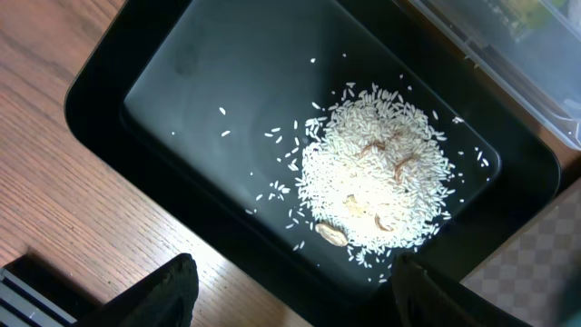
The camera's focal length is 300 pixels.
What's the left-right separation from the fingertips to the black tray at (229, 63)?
45 millimeters to the left.
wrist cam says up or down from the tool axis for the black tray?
Up.
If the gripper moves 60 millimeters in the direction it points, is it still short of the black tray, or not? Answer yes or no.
Yes.
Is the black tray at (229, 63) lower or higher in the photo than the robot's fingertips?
Higher.
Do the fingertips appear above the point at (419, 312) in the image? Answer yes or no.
Yes.
